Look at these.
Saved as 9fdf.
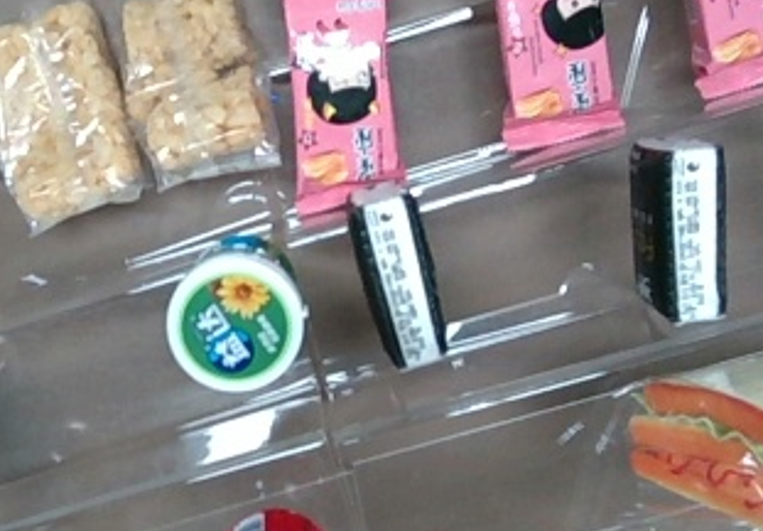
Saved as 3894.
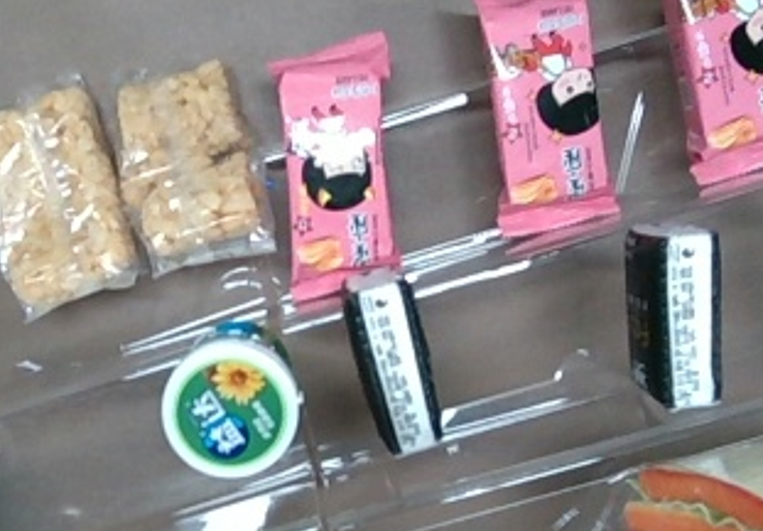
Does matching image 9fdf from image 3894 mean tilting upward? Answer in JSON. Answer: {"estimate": "no"}
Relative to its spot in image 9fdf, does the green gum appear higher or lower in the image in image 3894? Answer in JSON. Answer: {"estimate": "lower"}
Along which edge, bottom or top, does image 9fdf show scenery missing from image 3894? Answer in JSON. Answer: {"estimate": "bottom"}
